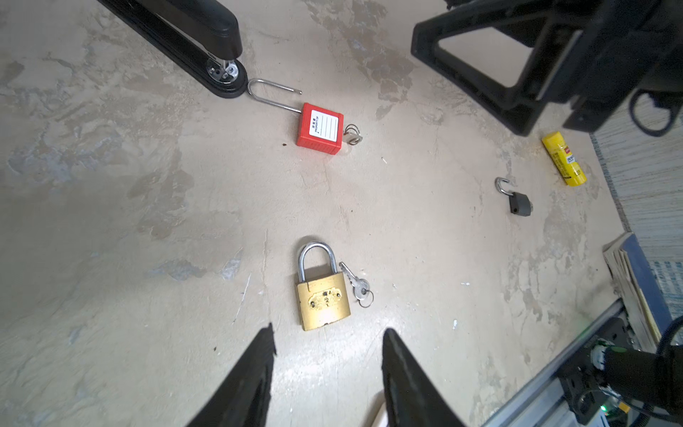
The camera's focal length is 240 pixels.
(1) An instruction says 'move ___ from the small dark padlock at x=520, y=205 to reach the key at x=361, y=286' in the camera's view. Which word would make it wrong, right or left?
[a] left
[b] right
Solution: [b] right
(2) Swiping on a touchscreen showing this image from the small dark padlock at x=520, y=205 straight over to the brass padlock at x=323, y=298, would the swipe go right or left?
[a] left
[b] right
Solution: [a] left
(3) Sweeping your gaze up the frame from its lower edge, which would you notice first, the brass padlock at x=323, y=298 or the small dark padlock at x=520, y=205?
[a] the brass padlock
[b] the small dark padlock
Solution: [a] the brass padlock
